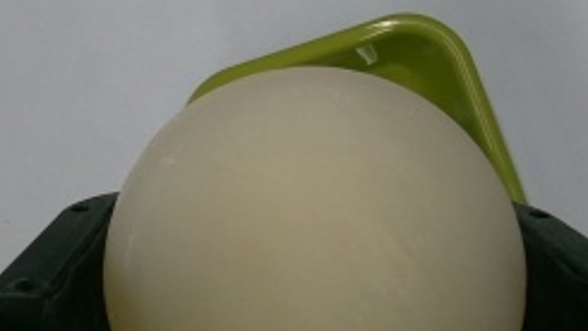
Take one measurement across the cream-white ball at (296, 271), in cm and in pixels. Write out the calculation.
Actual size ≈ 6.3 cm
Endpoints: (106, 271), (524, 271)
Size in the image = 524 - 106 = 418 px
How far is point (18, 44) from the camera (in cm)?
20.6
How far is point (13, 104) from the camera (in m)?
0.20
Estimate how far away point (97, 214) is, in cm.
8.7
